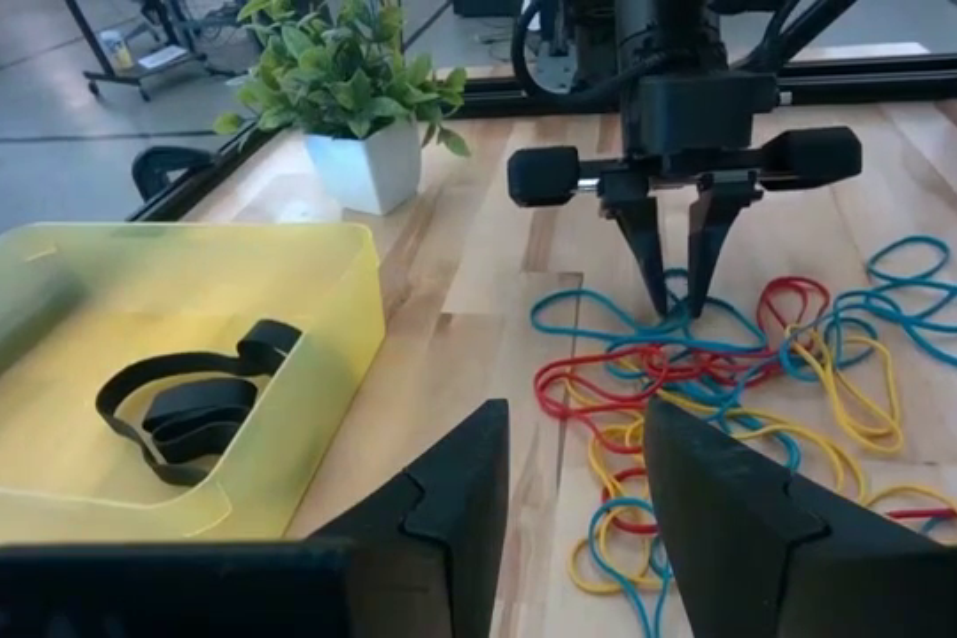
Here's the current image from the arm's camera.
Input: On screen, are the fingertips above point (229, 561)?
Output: yes
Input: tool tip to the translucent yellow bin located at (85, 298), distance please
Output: approx 16.7 in
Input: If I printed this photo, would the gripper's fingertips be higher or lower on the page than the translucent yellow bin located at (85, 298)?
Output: lower
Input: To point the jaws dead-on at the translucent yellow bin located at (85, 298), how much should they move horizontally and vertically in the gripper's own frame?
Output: left by 12.4 in / down by 2.4 in
